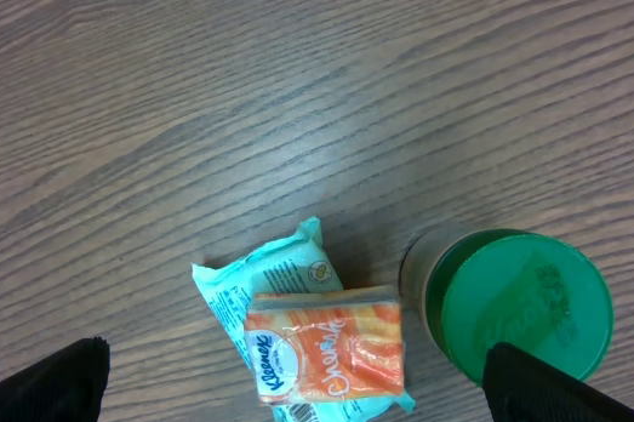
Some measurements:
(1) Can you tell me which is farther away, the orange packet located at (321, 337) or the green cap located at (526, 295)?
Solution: orange packet
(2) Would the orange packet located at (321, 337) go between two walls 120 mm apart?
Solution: Yep.
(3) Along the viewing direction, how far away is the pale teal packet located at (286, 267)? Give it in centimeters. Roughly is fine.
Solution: 21
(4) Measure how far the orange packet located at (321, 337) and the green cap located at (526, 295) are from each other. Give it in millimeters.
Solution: 90
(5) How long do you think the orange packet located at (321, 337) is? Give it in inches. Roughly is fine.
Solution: 3
